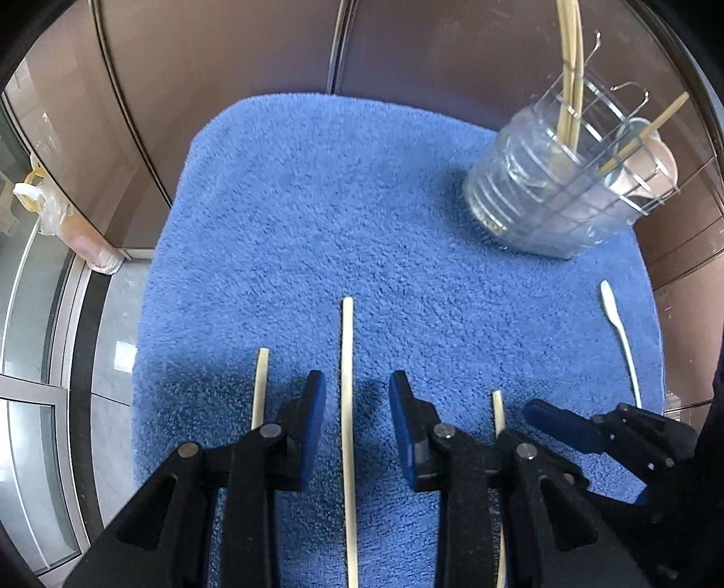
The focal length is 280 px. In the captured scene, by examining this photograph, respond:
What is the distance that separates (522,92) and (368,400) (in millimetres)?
323

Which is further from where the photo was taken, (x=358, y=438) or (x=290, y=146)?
(x=290, y=146)

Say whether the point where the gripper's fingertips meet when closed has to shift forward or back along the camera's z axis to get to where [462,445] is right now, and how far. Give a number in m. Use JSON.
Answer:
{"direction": "back", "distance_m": 0.060}

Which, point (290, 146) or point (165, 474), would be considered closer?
point (165, 474)

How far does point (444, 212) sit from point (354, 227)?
70mm

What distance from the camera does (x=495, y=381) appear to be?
0.15 meters

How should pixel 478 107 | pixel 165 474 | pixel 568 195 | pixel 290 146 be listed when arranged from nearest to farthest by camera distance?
pixel 165 474 → pixel 568 195 → pixel 290 146 → pixel 478 107

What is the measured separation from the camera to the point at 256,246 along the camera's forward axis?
0.506 ft

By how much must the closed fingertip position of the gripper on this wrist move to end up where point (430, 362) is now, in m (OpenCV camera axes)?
(0.041, -0.002, 0.021)

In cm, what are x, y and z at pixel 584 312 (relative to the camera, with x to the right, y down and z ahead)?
(20.4, 0.8, 18.9)

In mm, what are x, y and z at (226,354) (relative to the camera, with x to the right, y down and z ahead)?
(-70, 27, 133)

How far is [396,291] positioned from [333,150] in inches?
4.70

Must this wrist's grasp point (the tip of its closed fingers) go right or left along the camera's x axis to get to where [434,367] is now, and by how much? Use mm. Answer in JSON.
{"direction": "right", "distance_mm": 43}

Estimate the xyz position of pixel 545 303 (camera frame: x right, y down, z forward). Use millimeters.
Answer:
(146, -1, 182)

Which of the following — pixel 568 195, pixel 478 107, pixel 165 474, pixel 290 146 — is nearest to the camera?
pixel 165 474

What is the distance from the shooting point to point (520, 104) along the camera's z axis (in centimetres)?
20.4

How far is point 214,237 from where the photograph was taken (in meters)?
0.15

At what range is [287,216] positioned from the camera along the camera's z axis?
0.16m

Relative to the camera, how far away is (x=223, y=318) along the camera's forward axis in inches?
5.45

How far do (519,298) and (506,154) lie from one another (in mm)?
101

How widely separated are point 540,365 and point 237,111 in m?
0.32

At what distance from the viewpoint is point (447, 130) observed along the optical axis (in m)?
0.22

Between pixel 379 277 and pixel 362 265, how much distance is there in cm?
1.2

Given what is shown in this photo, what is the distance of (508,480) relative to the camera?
0.06 metres

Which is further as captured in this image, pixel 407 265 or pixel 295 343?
pixel 407 265

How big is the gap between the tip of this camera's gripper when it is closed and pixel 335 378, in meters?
0.01

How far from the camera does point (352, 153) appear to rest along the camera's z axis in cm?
19.0
